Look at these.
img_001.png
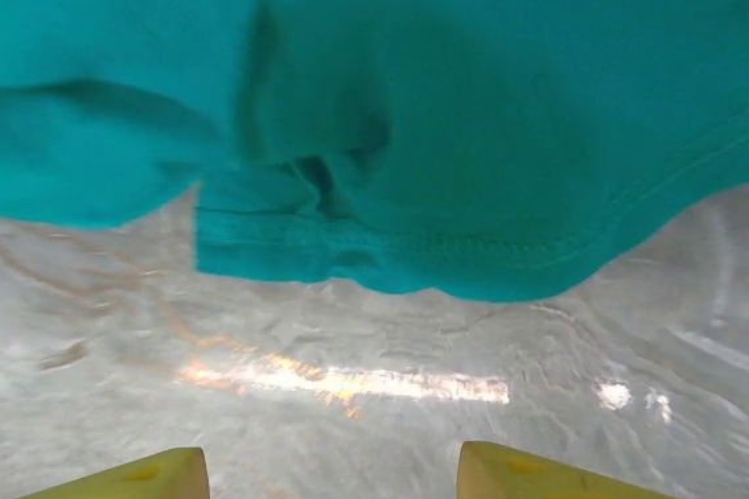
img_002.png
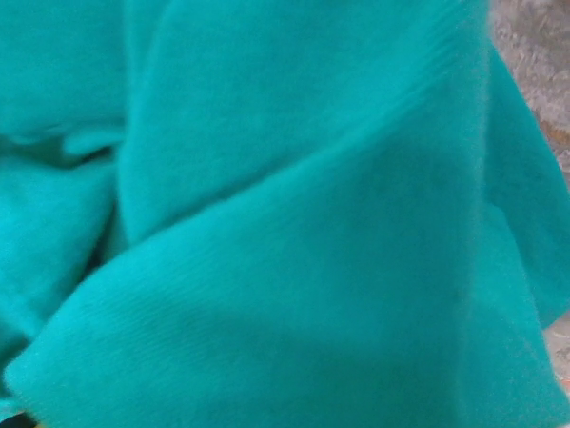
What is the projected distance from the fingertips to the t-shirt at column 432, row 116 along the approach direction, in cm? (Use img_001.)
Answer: about 6.1 centimetres
